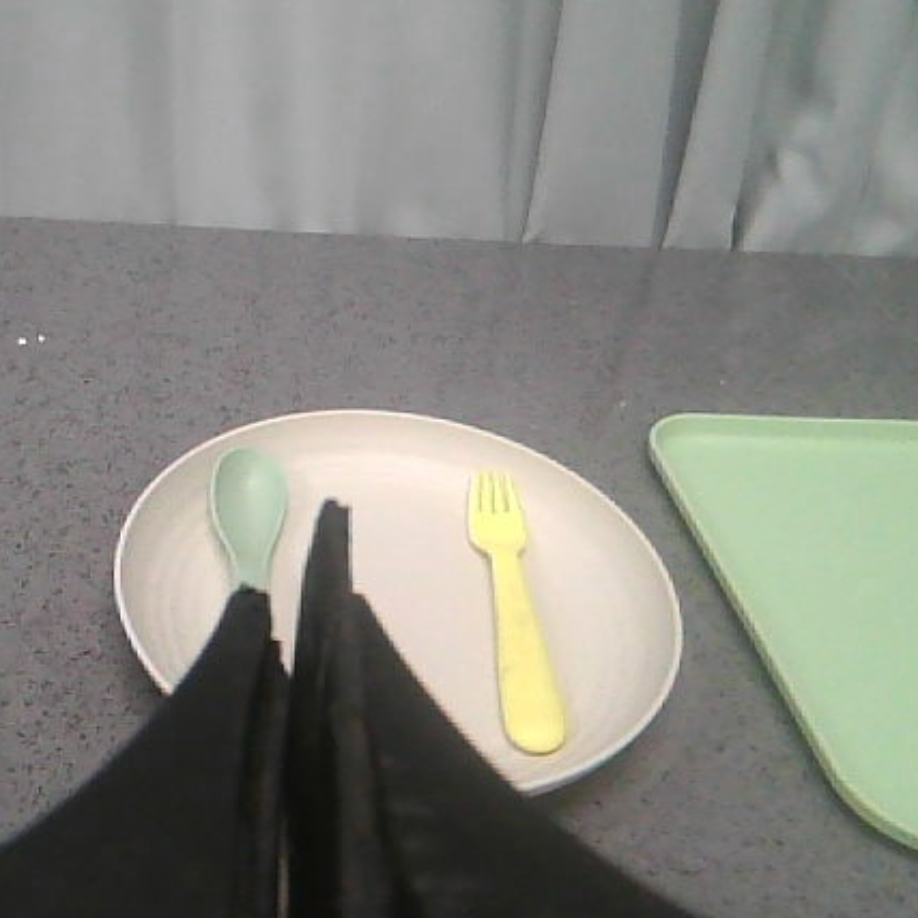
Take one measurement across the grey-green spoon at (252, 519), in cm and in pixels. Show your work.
Real span ≈ 3.2 cm
Opposite edges: (211, 519), (282, 519)
Span in pixels = 282 − 211 = 71 px
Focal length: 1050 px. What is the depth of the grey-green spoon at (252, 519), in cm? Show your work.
Distance from the camera = focal length × real span ÷ span in pixels = 1050 × 3.2 ÷ 71 = 47.3 cm
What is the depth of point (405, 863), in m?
0.069
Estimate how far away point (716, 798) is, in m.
0.378
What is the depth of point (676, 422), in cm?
56.2
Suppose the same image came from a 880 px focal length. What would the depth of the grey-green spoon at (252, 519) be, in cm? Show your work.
Distance from the camera = focal length × real span ÷ span in pixels = 880 × 3.2 ÷ 71 = 39.7 cm
